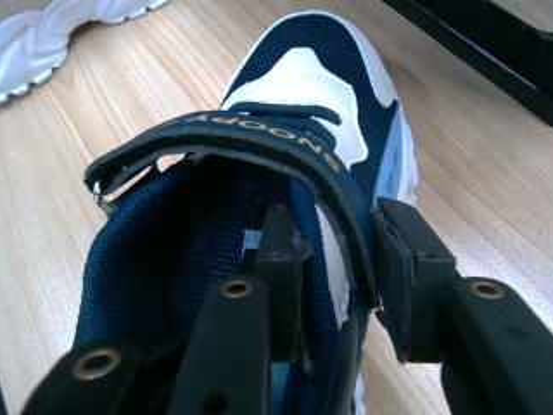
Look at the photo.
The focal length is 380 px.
lens-to-point at 38,315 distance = 7.8 inches
the point at 106,289 depth (from camera) = 3.9 inches
the point at 391,64 depth value = 7.9 inches
the point at 451,263 camera depth = 2.8 inches
the point at 512,52/the point at 109,108 farther from lens = The point at 109,108
